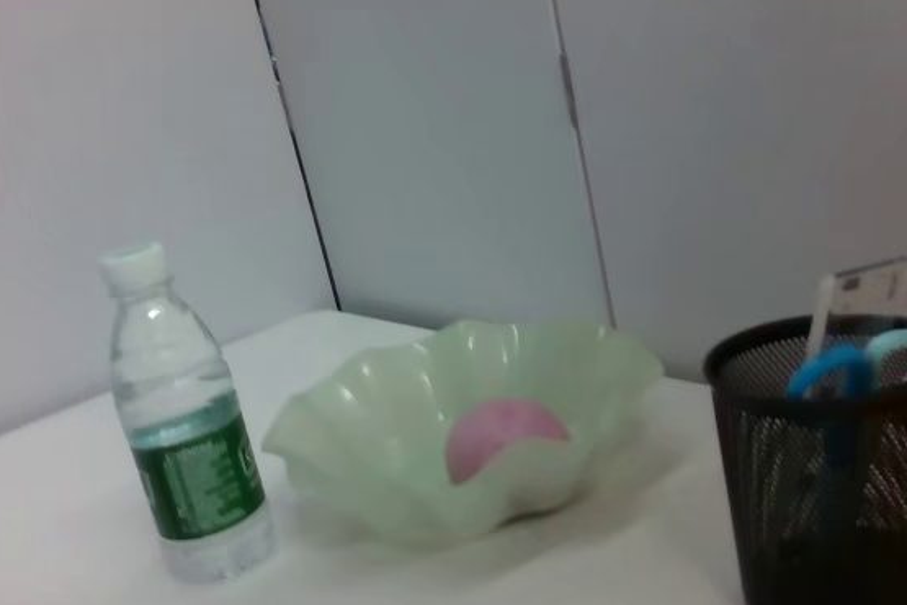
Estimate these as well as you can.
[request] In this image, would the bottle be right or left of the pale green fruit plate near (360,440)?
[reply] left
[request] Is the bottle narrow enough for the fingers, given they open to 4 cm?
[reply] nope
